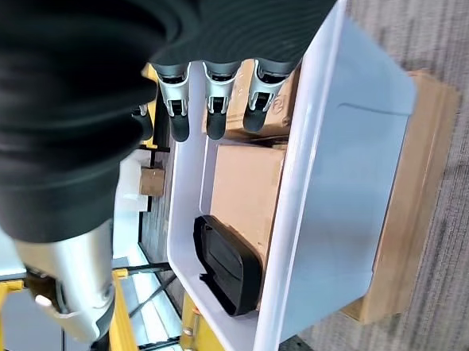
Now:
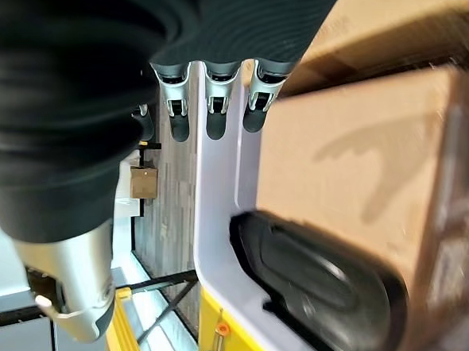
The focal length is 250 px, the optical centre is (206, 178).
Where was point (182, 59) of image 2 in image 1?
on the gripper
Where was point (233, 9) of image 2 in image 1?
on the gripper
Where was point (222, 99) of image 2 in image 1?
on the gripper
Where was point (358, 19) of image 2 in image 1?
hidden
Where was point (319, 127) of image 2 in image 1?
[244, 167]
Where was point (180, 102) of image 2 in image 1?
on the gripper
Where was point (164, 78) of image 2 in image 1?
on the gripper
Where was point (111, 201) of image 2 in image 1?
on the gripper
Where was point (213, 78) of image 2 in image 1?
on the gripper
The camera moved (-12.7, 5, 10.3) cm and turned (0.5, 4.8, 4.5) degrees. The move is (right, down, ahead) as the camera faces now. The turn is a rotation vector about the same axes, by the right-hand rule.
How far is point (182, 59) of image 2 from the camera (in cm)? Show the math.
Match in image 1: it moves with the camera, so can't triangulate
Depth by eye ≈ 8.2 cm
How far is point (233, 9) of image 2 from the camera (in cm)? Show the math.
Match in image 1: it moves with the camera, so can't triangulate
Depth by eye ≈ 6.2 cm
